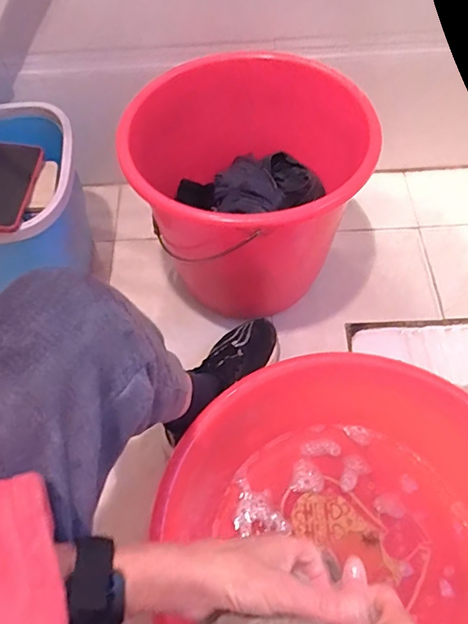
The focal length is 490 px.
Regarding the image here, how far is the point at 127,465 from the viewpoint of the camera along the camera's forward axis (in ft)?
2.49

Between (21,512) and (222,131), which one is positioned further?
(222,131)

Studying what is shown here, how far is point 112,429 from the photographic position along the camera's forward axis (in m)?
0.39

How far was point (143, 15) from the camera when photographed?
813mm

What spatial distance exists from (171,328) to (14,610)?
0.64 metres

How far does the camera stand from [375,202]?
102.1cm

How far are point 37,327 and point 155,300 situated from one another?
1.942 ft

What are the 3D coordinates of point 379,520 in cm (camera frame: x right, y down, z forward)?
(20.8, 29.9, 70.8)

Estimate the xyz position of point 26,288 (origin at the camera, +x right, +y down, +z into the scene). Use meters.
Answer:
(-0.144, -0.017, 0.341)

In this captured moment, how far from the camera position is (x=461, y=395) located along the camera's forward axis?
0.68m

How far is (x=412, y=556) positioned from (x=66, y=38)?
960mm

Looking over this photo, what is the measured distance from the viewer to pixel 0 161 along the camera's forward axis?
29.51 inches

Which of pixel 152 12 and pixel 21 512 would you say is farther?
pixel 152 12

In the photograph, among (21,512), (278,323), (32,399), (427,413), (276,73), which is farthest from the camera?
(278,323)

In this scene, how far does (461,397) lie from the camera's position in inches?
26.61

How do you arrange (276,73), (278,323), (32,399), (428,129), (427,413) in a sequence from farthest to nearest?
(428,129), (278,323), (276,73), (427,413), (32,399)

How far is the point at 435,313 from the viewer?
897mm

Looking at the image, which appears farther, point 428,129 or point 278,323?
point 428,129

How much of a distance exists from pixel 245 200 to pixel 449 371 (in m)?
0.46

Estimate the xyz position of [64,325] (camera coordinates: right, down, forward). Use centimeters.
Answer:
(-11.4, 0.9, 33.1)

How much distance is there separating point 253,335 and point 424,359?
31.3 cm

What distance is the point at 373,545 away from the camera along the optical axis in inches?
27.24

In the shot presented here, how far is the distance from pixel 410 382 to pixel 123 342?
0.47m
